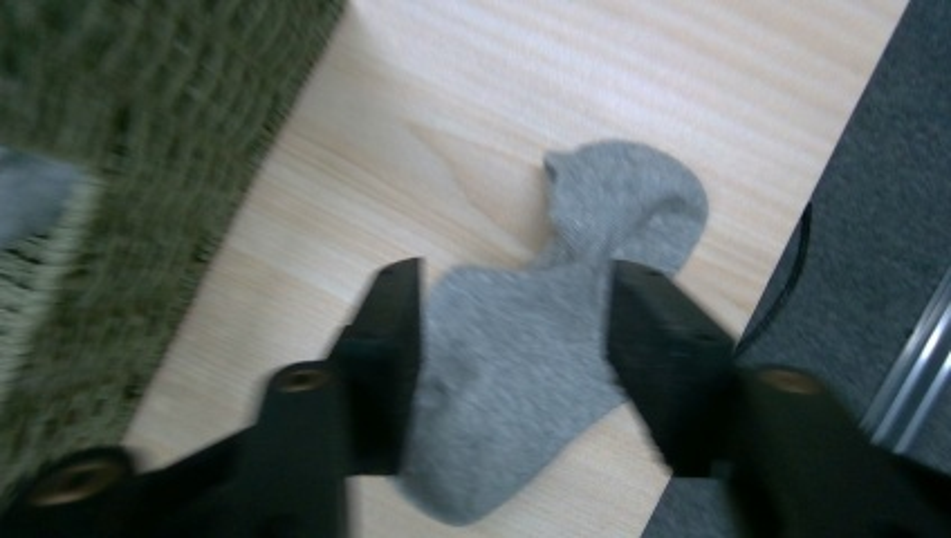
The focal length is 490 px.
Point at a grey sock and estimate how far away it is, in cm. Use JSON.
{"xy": [539, 337], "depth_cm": 16.2}
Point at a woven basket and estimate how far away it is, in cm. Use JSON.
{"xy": [124, 144], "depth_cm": 11.4}
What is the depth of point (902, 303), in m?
0.812
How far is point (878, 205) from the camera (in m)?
0.805
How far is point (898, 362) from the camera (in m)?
0.817
